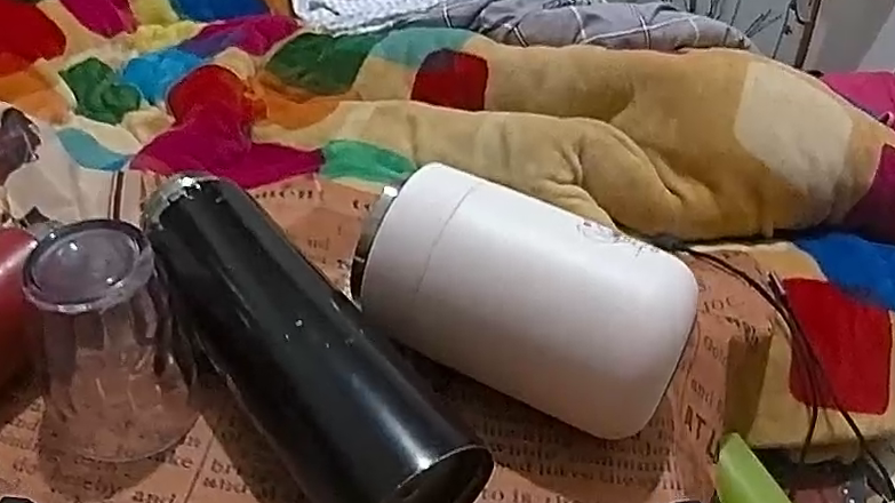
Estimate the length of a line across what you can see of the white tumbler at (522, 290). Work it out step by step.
Actual size ≈ 7.7 cm
Endpoints: (483, 383), (557, 208)
Size in the image = √((557 − 483)² + (383 − 208)²) = 190 px
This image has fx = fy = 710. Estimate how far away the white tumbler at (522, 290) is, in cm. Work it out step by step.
Distance = focal length × actual size / size in the image = 710 × 7.7 / 190 = 28.8 cm
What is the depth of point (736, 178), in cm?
54.8
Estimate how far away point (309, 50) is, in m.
0.782
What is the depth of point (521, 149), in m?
0.604
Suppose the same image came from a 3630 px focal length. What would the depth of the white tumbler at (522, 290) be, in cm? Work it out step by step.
Distance = focal length × actual size / size in the image = 3630 × 7.7 / 190 = 147.1 cm
